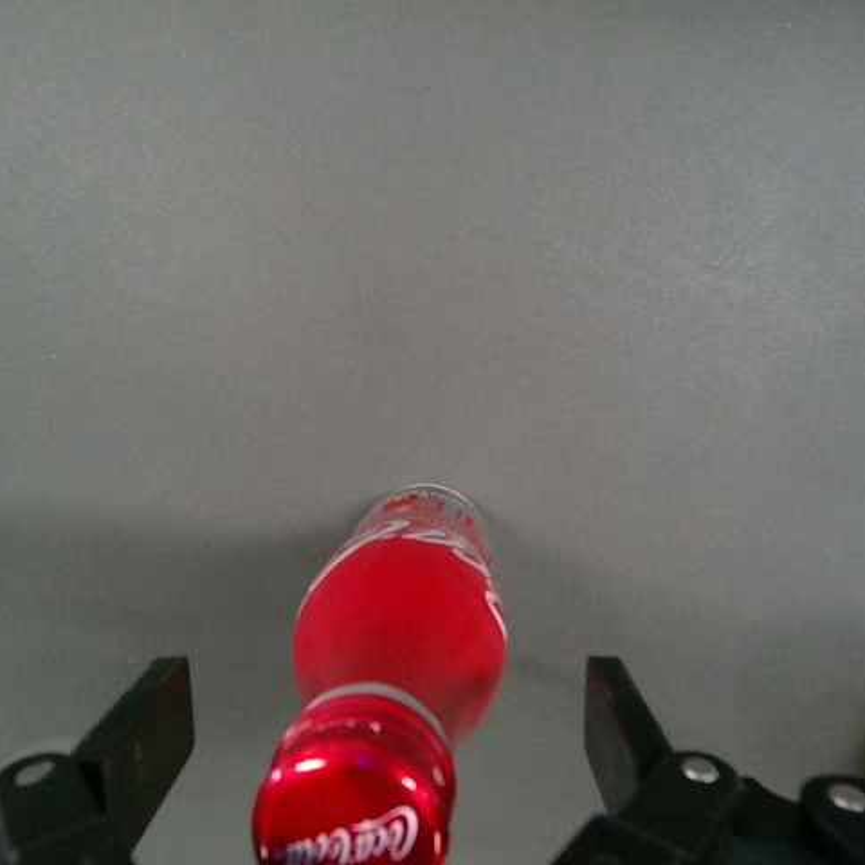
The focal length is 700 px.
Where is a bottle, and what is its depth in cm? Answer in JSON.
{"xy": [399, 638], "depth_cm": 14.6}
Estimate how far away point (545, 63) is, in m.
0.269
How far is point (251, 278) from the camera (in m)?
0.275
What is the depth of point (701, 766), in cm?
9.4
